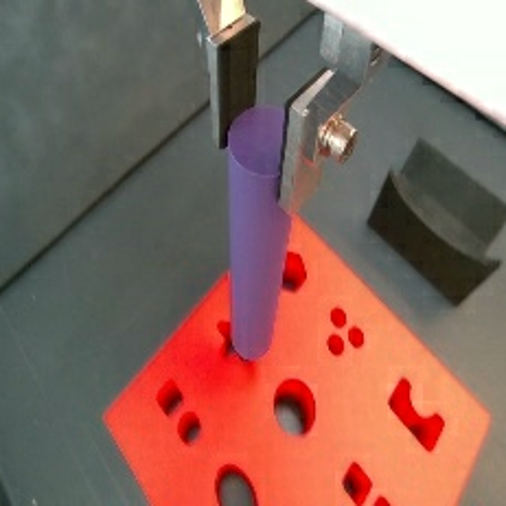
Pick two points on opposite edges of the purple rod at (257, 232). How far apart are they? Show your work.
Real size ≈ 3.0 cm
Edges: (230, 233), (287, 232)
Size in pixels = √((287 − 230)² + (233 − 232)²) = 57 px
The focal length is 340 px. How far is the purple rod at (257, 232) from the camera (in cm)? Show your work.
Depth = focal length × real size ÷ size in pixels = 340 × 3.0 ÷ 57 = 17.9 cm
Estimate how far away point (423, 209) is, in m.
0.418
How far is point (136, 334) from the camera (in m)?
0.357
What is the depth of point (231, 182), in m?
0.160
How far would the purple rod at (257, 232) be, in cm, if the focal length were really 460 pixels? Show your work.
Depth = focal length × real size ÷ size in pixels = 460 × 3.0 ÷ 57 = 24.2 cm
